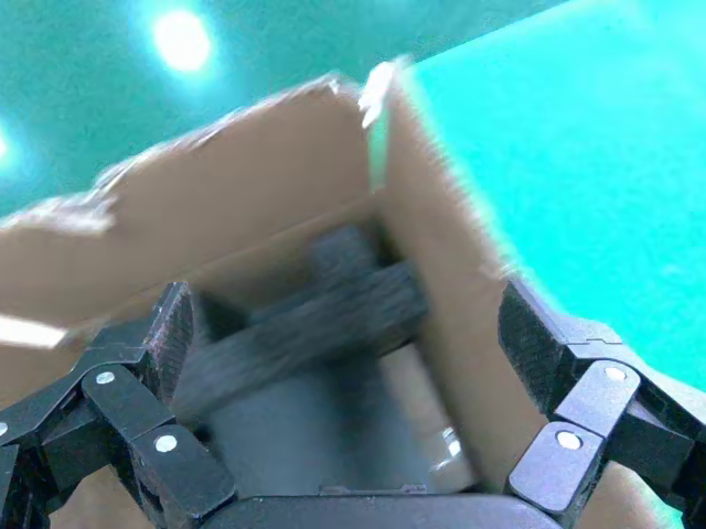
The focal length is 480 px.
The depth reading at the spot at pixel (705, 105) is 0.412 meters.
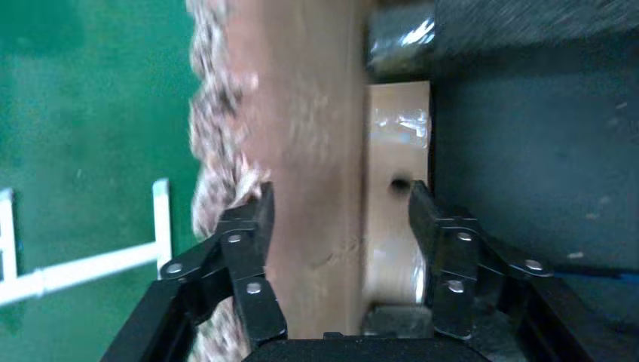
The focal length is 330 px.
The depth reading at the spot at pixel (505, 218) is 0.278 meters.
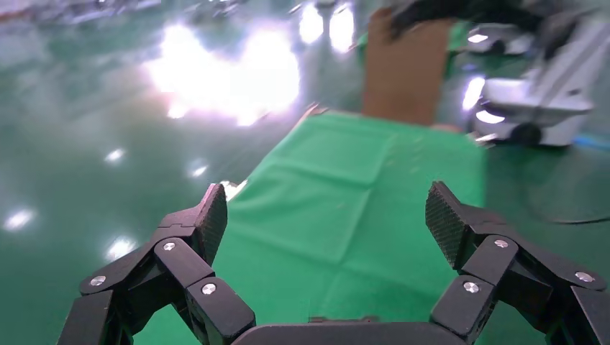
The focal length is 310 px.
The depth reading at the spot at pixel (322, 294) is 0.565 meters.
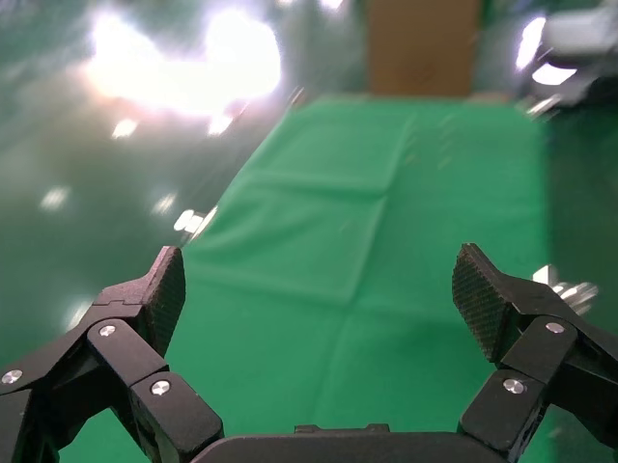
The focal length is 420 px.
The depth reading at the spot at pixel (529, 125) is 0.897 meters.
